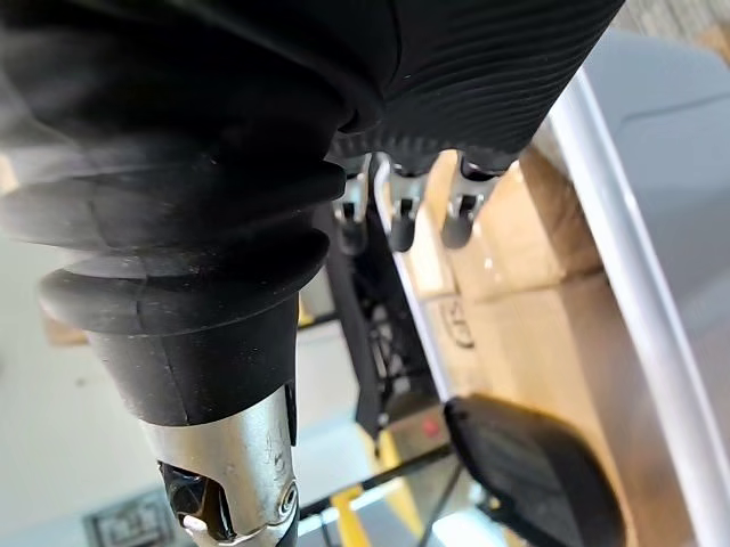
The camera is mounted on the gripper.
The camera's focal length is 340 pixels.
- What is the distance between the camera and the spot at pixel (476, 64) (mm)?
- 60 millimeters.
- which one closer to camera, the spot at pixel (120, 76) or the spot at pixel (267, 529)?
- The spot at pixel (120, 76).
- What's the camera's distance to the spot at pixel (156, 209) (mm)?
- 45 millimeters.
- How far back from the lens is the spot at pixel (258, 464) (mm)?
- 81 millimeters.
